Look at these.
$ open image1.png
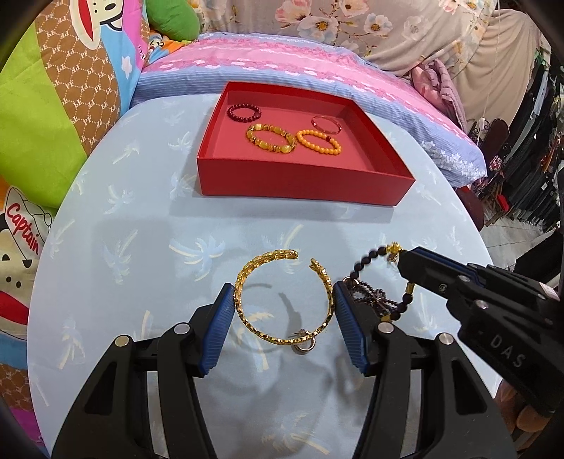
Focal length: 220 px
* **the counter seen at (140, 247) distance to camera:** 17.1 centimetres.
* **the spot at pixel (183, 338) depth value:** 6.8 centimetres.
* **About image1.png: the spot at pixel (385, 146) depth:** 27.4 centimetres.
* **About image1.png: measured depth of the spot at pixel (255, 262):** 13.3 centimetres.
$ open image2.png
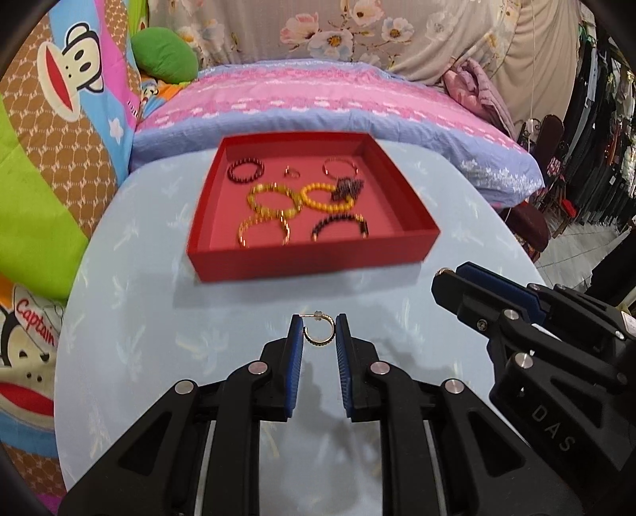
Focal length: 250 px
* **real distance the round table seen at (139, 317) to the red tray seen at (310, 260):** 18.5 centimetres.
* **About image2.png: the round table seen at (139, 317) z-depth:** 19.4 centimetres.
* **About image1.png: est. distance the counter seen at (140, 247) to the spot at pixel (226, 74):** 42.8 centimetres.
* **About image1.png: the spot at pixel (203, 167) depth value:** 18.5 centimetres.
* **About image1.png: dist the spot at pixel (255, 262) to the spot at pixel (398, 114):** 59.8 centimetres.
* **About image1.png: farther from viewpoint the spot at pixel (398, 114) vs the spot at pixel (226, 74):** The spot at pixel (398, 114).
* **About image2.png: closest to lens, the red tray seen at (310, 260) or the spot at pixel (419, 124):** The red tray seen at (310, 260).
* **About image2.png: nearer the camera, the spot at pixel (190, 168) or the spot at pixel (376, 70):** The spot at pixel (190, 168).
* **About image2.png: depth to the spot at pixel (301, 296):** 22.9 centimetres.
